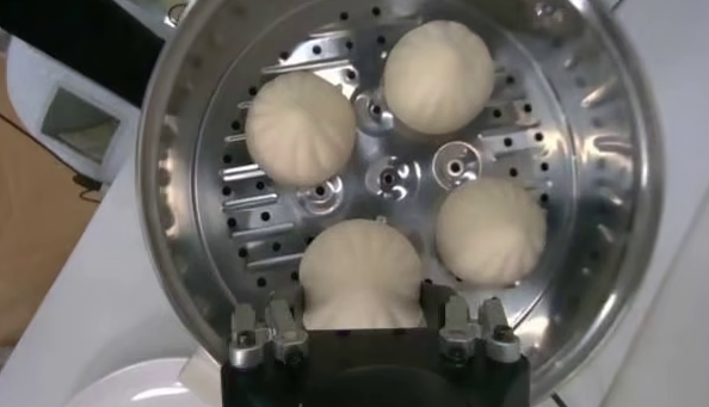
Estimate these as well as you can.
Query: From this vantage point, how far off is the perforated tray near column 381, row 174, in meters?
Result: approximately 0.289 m
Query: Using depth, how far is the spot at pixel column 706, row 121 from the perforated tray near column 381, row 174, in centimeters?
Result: approximately 44.3 cm
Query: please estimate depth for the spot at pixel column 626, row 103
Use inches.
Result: approximately 9.1 in
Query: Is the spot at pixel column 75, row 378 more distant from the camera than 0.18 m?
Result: yes
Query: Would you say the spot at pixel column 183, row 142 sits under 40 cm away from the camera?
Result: yes
